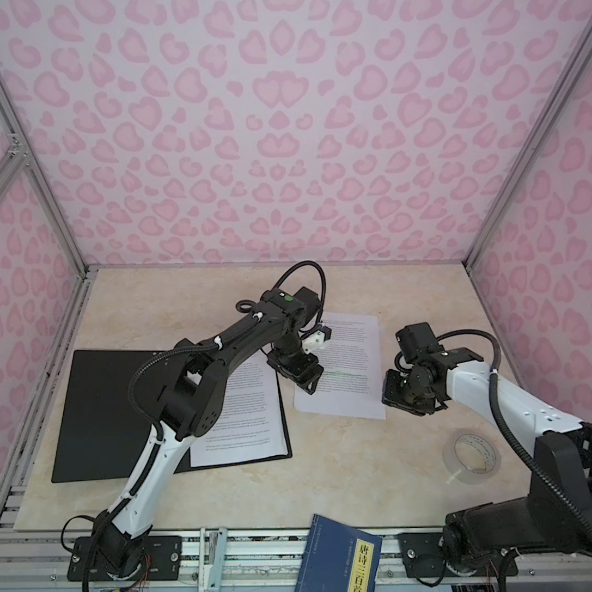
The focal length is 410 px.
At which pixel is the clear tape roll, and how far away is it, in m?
(463, 462), 0.822 m
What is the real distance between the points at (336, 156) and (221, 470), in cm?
77.3
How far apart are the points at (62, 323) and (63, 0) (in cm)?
75.6
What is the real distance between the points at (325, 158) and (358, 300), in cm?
39.5
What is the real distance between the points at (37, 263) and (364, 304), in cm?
87.6
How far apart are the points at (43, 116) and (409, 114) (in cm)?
82.4
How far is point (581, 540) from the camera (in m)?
0.425
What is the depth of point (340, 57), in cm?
84.4
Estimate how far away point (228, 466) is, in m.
0.857
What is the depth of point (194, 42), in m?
0.816
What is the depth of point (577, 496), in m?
0.431
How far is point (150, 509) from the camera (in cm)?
65.8
